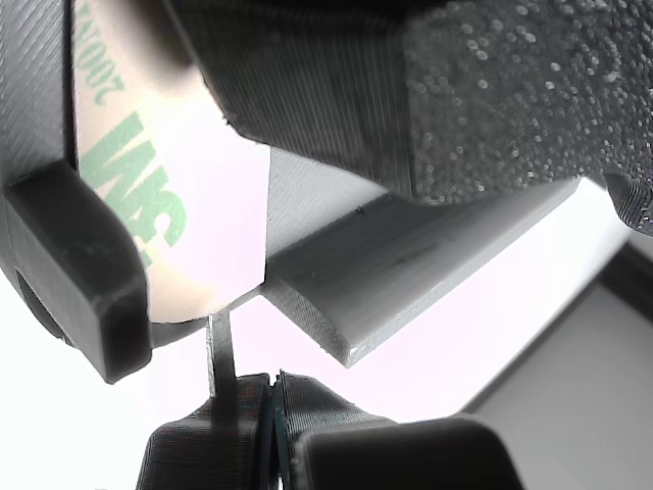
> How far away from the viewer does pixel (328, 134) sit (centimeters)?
approx. 6.4 centimeters
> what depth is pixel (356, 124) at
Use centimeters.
approx. 6.1 centimeters
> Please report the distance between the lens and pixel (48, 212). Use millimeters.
approx. 65 millimeters
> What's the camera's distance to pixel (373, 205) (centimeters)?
approx. 13.6 centimeters
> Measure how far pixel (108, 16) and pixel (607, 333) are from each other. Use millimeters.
approx. 964 millimeters
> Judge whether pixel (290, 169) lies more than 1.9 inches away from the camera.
yes
